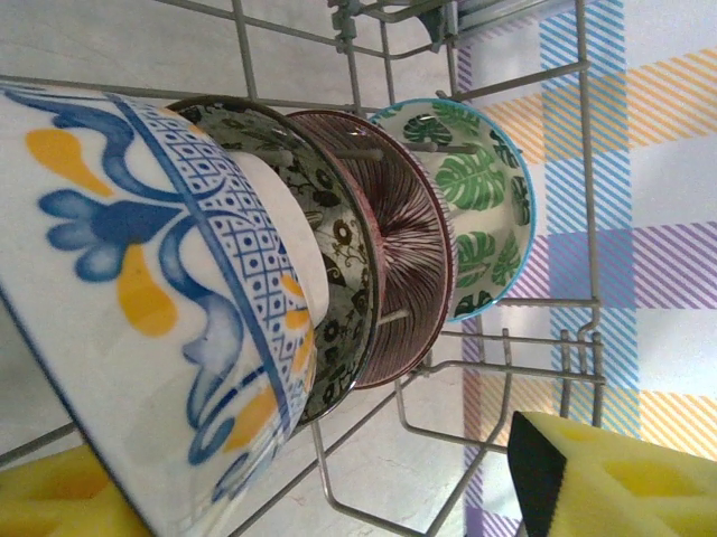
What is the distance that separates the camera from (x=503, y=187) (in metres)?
0.223

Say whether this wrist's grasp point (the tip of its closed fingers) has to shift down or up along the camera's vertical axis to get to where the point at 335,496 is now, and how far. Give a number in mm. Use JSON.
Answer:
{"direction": "down", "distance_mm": 126}

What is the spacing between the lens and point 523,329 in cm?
54.1

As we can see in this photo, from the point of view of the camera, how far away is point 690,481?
64mm

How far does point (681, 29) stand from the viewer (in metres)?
0.453

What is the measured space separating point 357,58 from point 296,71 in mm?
81

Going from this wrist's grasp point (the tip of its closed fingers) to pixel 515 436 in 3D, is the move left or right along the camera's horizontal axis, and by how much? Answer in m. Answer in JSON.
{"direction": "right", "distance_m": 0.032}

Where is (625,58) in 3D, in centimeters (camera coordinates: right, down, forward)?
(30.1, -23.4, 48.1)

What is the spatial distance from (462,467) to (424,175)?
43.2cm

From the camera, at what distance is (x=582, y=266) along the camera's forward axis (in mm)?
504

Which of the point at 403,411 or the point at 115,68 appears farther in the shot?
the point at 403,411

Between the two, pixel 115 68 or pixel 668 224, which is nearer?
pixel 115 68

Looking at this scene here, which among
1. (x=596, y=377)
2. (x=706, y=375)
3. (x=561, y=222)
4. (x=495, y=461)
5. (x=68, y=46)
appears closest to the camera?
(x=68, y=46)

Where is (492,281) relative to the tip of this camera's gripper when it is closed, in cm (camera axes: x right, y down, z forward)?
(7.2, -2.9, 14.1)

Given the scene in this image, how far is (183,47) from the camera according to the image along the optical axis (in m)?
0.221

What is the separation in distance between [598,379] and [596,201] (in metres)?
0.280

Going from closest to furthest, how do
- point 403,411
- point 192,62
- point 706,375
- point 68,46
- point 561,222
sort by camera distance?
point 68,46, point 192,62, point 403,411, point 706,375, point 561,222

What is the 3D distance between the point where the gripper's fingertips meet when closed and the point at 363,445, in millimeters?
266

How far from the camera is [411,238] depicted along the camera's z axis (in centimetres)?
15.6

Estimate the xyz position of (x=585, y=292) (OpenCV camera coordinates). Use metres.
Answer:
(0.266, 0.026, 0.501)

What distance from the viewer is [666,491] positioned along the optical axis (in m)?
0.067

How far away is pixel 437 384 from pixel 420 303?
1.007 ft

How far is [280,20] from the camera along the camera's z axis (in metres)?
0.267

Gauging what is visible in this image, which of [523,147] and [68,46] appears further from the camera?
[523,147]

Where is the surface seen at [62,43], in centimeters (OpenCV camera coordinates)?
(-11.9, -9.3, 17.8)

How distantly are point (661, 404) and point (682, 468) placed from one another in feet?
1.602

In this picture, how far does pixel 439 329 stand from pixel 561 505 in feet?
0.296
